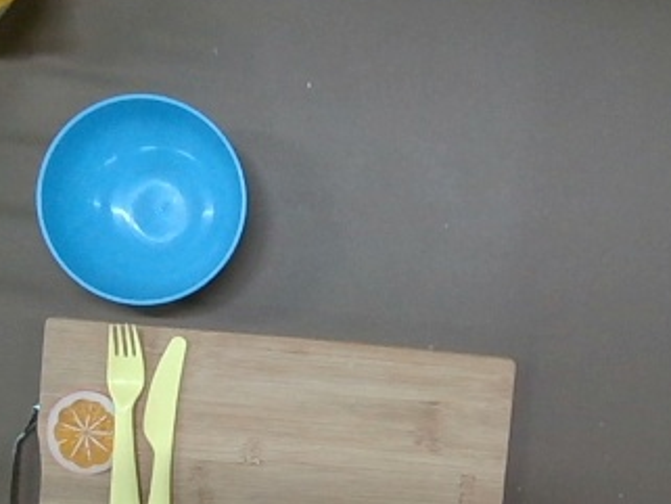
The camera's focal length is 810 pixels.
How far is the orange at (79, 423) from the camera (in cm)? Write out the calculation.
Physical size ≈ 5.6 cm
Edges: (79, 392), (79, 471)
Apparent size = 471 - 392 = 79 px
Distance = focal length * physical size / apparent size = 810 * 5.6 / 79 = 57.4 cm
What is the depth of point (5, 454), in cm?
57.8
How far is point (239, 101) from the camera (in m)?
0.57
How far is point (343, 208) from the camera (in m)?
0.58
